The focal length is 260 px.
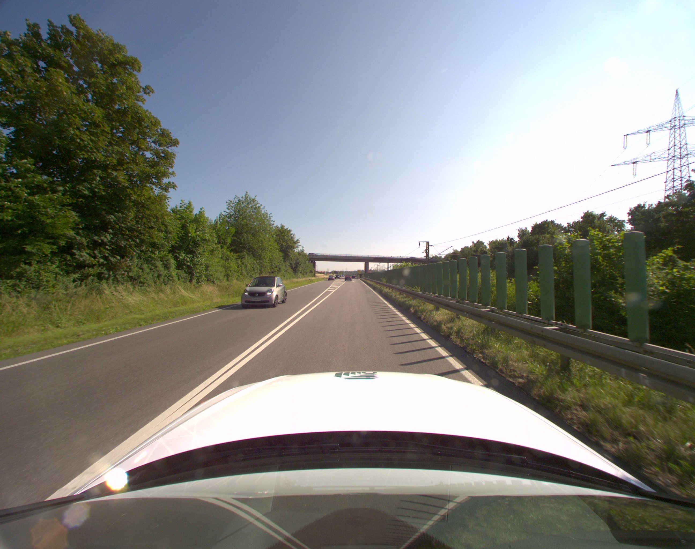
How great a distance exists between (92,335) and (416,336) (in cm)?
860

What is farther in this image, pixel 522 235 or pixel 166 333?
pixel 522 235

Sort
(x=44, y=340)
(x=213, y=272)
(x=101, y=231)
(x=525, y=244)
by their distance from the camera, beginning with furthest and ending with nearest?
(x=525, y=244), (x=213, y=272), (x=101, y=231), (x=44, y=340)

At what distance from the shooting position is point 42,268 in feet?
29.9

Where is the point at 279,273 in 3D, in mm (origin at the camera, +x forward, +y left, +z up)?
(41650, 11709, -50)

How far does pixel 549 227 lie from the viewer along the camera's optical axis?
5273 cm

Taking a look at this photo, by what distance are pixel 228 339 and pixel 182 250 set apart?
13.1 metres

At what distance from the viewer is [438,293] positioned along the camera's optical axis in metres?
9.56

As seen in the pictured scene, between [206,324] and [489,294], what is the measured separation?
27.7 feet

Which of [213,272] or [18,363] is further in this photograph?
[213,272]

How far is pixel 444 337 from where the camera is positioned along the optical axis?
6.35m

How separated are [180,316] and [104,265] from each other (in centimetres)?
526

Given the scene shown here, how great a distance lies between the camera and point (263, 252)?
104ft

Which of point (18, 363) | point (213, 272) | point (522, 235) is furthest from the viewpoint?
point (522, 235)

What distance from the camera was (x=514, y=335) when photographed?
449 cm

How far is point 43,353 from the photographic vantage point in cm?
540

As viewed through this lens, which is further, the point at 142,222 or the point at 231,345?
the point at 142,222

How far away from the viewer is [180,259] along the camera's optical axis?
54.6 feet

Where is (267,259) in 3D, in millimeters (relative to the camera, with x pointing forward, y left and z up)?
(33247, 10842, 1670)

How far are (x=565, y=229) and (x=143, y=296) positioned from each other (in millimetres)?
64593

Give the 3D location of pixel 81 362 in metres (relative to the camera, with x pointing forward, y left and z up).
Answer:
(4.84, 5.04, -1.64)

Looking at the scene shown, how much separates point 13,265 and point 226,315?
21.4 ft

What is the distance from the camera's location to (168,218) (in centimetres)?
1278
